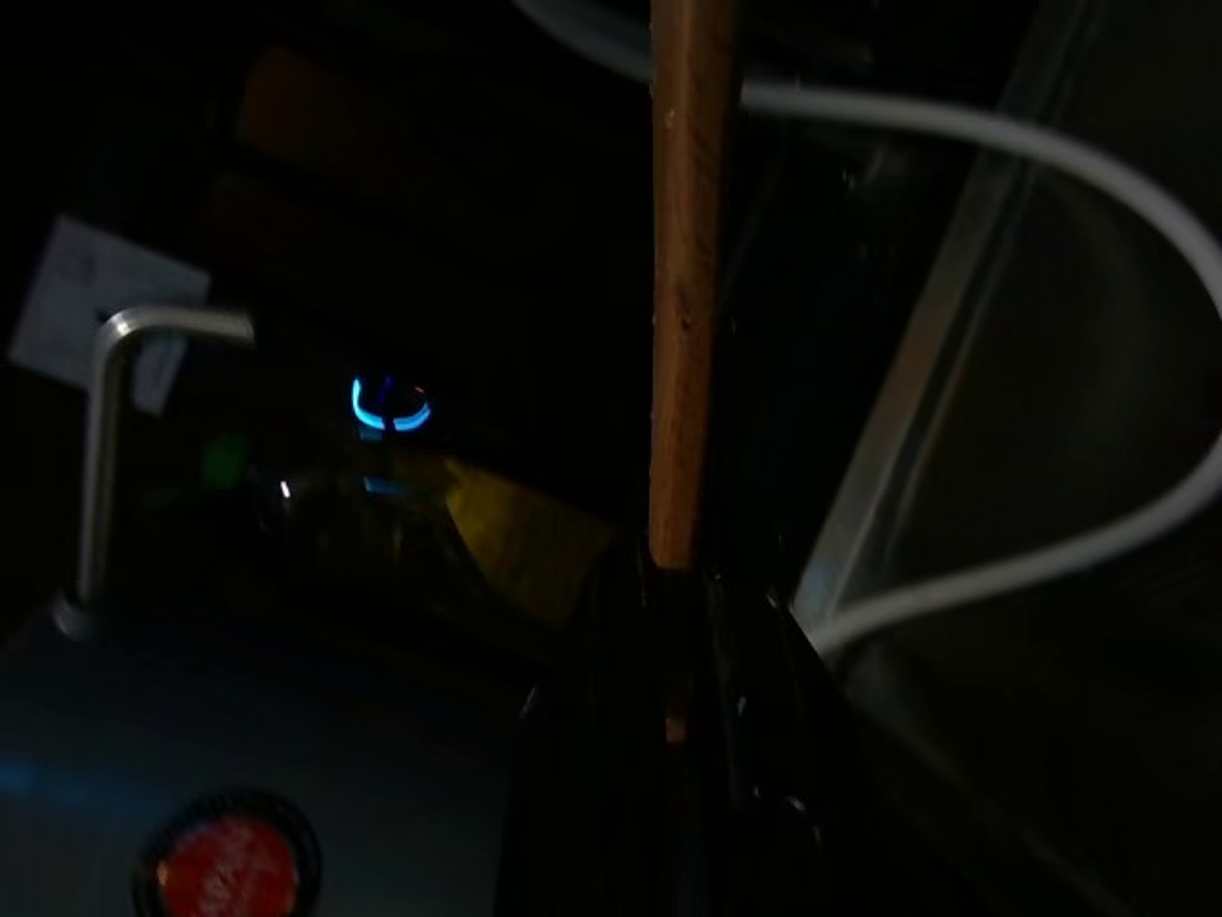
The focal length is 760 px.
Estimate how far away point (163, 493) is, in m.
0.365
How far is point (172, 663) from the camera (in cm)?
23.9
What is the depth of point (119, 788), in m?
0.225
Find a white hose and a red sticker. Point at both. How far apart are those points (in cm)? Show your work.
White hose: at (867, 109), depth ≈ 33.9 cm
Red sticker: at (231, 868), depth ≈ 22.4 cm
Gap across the image ≈ 36.4 cm
Depth gap = 33.9 − 22.4 = 11.5 cm
Straight-line distance = √(gap across the image² + depth gap²) = √(36.4² + 11.5²) = 38.2 cm
